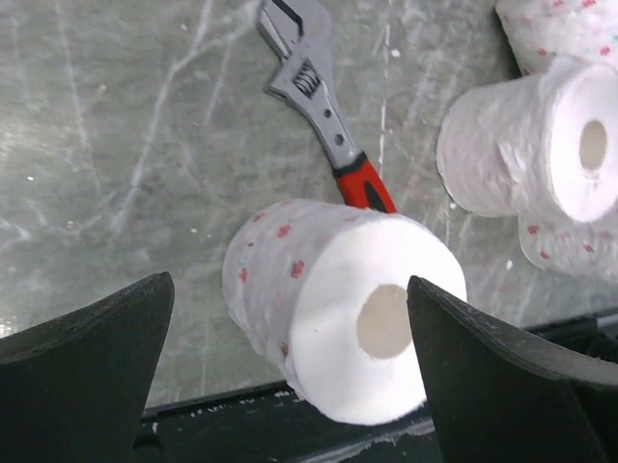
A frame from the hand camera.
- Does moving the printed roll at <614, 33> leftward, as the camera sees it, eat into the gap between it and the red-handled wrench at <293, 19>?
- Yes.
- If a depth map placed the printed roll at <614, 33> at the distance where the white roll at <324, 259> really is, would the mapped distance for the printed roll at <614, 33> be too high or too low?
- Too low.
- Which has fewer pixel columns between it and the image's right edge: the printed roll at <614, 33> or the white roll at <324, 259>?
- The printed roll.
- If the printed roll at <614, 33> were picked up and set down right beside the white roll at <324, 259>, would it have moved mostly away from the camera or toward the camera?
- Toward the camera.
